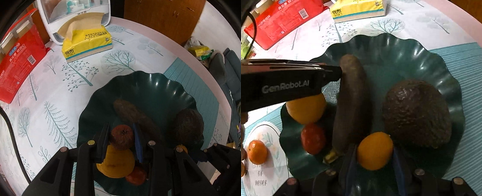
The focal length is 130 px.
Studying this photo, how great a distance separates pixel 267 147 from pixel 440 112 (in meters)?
0.27

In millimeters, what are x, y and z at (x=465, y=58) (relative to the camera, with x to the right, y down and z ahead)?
(170, -72, 164)

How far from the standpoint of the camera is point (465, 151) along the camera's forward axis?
108 millimetres

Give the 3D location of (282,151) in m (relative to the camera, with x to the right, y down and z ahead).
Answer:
(-0.131, 0.081, 0.173)

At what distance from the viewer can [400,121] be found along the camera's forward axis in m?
0.10

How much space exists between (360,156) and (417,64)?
0.437ft

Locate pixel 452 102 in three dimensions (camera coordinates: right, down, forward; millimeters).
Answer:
(97, 3, 118)

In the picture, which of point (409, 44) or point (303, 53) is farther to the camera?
point (303, 53)

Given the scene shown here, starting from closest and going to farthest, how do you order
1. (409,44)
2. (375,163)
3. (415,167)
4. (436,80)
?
(415,167) < (375,163) < (436,80) < (409,44)

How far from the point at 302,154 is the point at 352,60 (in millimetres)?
136

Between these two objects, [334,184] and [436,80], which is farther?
[436,80]

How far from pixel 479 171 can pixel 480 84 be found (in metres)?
0.12

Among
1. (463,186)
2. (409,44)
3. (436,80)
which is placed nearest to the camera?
(463,186)

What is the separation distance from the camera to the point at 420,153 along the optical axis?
0.364 feet

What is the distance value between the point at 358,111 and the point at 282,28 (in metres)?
0.46

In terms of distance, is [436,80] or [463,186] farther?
[436,80]

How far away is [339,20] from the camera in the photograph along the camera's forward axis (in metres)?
0.30

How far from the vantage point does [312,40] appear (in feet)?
0.98

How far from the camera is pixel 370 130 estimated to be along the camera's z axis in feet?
0.47

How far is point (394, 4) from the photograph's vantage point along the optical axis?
30.0 cm

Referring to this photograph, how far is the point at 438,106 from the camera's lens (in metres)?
0.09

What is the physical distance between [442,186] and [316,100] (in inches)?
5.66

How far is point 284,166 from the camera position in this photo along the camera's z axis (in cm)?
15.9
